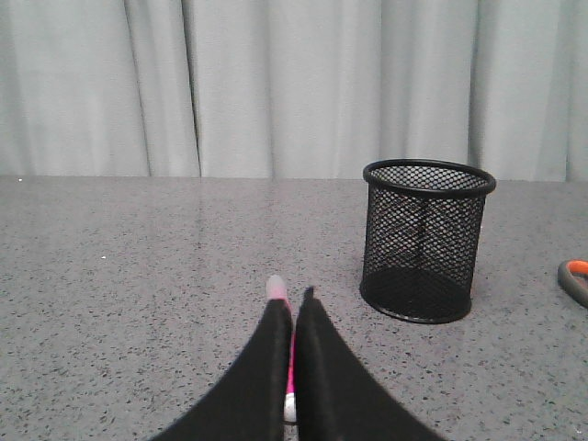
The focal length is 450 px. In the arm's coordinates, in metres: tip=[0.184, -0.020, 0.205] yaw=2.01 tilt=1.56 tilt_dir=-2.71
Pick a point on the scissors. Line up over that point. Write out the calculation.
Scissors: pixel (572, 271)
Spot straight below the gripper: below the image
Gap right in the image ≈ 0.239 m
Gap up in the image ≈ 0.233 m
Image right, in the arm's axes = (cos(yaw), sin(yaw)) = (cos(2.01), sin(2.01)) = (-0.425, 0.905)
Image up, in the arm's axes = (-sin(yaw), cos(yaw)) = (-0.905, -0.425)
Move = gap right · image right + gap up · image up = 0.239 · (-0.425, 0.905) + 0.233 · (-0.905, -0.425) = (-0.312, 0.117) m
Goal = tip + move = (0.184, -0.020) + (-0.312, 0.117) = (-0.128, 0.097) m
Distance to move = √((-0.312)² + 0.117²) = 0.333 m
Lined up before moving (within 0.02 m)? 0.333 ≥ 0.02, so no
